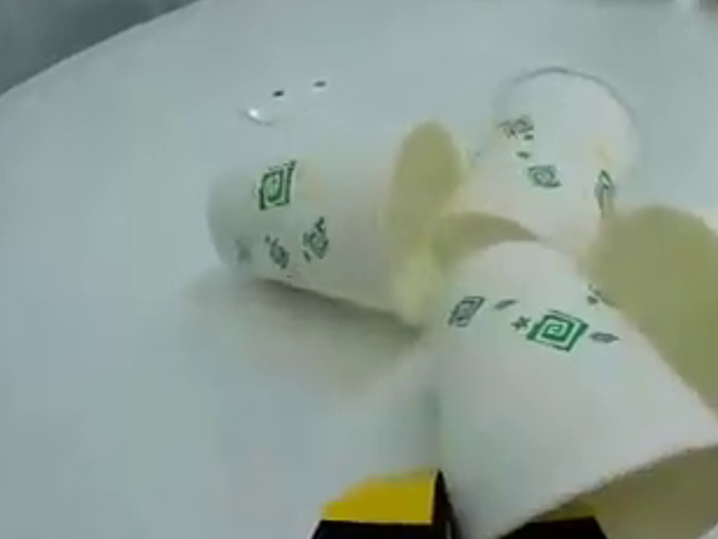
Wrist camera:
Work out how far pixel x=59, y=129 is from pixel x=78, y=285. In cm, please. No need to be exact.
29 centimeters
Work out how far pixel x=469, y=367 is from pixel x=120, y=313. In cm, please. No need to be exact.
18 centimeters
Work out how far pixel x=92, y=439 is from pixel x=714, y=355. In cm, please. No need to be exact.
22 centimeters
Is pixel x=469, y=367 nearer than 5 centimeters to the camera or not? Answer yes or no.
no
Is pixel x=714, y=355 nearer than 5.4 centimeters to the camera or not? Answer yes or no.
no
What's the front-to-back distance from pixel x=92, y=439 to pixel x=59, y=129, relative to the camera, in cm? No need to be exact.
26 centimeters
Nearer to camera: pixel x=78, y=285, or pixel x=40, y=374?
pixel x=40, y=374
